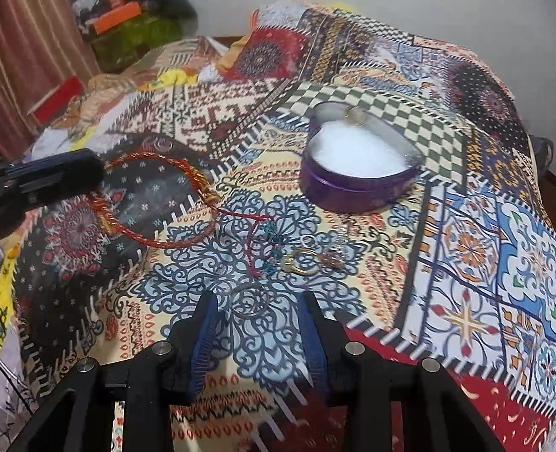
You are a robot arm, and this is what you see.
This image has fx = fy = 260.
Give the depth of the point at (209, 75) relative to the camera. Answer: 22.7 in
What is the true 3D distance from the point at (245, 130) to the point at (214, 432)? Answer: 9.7 in
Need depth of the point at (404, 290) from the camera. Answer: 5.6 in
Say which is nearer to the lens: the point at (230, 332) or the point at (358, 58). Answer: the point at (230, 332)
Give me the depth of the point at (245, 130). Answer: 9.7 in
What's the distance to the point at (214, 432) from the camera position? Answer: 3.3 in
